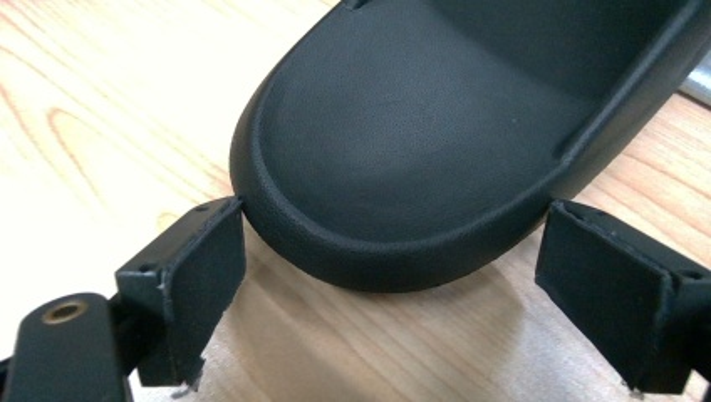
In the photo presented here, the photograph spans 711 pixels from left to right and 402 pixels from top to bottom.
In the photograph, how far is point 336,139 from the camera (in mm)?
97

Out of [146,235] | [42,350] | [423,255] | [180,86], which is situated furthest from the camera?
[180,86]

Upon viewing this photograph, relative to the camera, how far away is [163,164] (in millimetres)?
118

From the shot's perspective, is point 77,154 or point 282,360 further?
point 77,154

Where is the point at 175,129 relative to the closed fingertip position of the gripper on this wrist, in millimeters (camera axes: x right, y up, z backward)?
(-70, 31, -12)

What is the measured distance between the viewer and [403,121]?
0.332 ft

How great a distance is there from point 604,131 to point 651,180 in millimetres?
61

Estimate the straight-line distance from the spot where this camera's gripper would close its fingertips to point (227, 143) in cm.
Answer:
5.9

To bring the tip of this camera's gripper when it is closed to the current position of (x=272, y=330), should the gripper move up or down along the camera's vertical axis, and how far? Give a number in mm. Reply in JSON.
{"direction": "down", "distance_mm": 29}

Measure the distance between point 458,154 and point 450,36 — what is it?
0.044 m

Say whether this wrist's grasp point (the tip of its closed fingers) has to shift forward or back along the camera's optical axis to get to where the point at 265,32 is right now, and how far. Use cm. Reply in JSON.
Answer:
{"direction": "forward", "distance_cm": 3.5}

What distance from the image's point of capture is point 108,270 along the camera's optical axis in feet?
0.334

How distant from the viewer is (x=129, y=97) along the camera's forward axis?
129 millimetres

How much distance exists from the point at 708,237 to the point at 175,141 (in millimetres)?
180

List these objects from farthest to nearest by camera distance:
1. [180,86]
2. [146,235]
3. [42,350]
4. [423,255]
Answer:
[180,86] > [146,235] > [423,255] > [42,350]

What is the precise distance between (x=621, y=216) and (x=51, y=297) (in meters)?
0.174

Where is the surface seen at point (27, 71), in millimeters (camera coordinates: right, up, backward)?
(-118, 47, -130)

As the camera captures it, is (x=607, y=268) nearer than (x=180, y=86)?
Yes

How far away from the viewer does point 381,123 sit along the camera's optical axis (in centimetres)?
10.1

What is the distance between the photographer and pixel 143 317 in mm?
61

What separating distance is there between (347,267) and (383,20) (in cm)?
8.0

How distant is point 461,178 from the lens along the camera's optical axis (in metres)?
0.093

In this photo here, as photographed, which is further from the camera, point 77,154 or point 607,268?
point 77,154

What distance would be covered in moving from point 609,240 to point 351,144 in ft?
0.201

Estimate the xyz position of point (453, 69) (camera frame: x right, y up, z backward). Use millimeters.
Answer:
(29, 39, -109)

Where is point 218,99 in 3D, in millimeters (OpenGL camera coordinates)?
(-49, 36, -131)

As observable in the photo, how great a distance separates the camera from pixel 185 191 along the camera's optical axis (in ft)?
0.376
